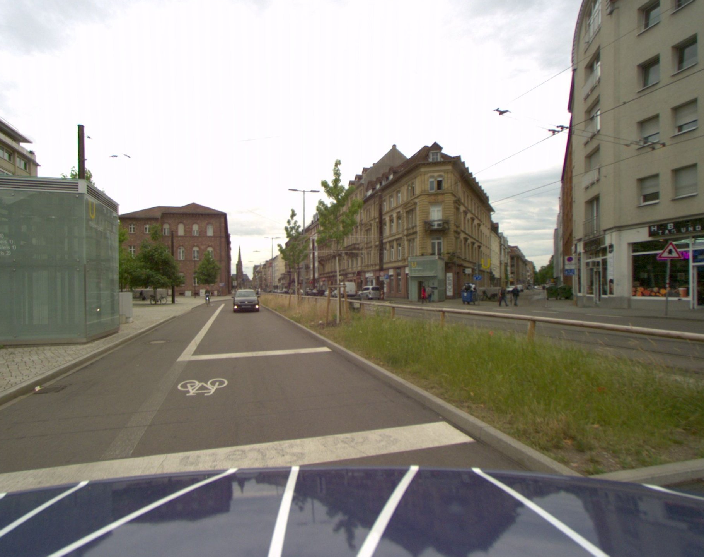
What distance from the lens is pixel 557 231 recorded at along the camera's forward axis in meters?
81.4

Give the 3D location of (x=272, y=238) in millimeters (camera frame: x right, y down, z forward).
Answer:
(-11640, -5665, 48898)

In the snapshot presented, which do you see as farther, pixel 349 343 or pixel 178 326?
pixel 178 326

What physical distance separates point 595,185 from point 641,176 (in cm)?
373

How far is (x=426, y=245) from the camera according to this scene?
4191cm

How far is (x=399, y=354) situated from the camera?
6.73 meters

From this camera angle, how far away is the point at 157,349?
906 cm

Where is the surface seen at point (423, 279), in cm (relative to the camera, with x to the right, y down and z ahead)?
(657, 17, 3625)

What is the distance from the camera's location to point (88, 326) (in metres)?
8.64

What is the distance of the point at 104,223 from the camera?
9.79 meters

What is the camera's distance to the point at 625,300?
21.7 metres

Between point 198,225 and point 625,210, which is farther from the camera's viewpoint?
point 198,225

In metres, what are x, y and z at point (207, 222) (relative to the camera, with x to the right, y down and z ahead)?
(-29.32, -11.08, 66.99)

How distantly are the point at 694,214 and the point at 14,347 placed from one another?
26.8m

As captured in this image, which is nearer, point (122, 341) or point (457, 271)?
point (122, 341)

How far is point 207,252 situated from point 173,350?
49026 millimetres

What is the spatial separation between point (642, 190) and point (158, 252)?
34.8 metres

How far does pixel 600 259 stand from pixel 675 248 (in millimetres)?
3388

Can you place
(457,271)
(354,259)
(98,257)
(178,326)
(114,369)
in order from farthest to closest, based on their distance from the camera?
(354,259) > (457,271) > (178,326) > (98,257) > (114,369)

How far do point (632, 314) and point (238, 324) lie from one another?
1914cm

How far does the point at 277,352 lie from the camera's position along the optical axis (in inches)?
344

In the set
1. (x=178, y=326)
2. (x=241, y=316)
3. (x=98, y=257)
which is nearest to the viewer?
(x=98, y=257)

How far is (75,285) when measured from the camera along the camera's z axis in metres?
8.12
